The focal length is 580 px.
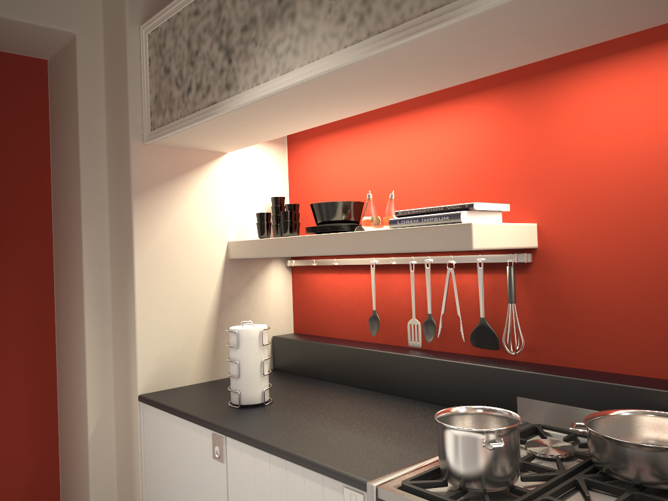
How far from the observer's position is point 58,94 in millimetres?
2769

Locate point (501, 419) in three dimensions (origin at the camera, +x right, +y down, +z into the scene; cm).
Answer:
(42, 43, 144)

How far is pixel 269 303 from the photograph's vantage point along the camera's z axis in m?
2.87

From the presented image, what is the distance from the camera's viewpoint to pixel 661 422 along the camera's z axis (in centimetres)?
151

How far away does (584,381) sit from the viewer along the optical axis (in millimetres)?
1700

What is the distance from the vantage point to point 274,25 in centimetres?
177

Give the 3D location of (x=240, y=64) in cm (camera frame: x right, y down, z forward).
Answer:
(-31, -61, 192)

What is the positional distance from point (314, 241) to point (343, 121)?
27.7 inches

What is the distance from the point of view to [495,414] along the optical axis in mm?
1455

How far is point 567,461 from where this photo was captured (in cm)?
154

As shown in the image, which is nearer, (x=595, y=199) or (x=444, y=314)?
(x=595, y=199)

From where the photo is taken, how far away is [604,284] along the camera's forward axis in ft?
5.87

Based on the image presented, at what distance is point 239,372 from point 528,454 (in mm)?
1060

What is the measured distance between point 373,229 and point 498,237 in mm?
508

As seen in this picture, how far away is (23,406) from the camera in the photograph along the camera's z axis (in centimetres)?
276

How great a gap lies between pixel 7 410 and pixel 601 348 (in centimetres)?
257

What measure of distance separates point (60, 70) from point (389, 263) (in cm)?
181

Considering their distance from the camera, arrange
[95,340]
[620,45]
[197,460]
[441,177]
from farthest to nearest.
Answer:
[95,340] → [441,177] → [197,460] → [620,45]

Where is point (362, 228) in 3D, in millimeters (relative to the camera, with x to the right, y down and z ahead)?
(112, -73, 2277)

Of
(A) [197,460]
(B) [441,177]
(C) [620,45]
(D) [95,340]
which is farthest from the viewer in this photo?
(D) [95,340]

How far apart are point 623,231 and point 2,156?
105 inches

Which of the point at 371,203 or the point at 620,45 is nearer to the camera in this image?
the point at 620,45

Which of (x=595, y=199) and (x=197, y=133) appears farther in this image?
(x=197, y=133)
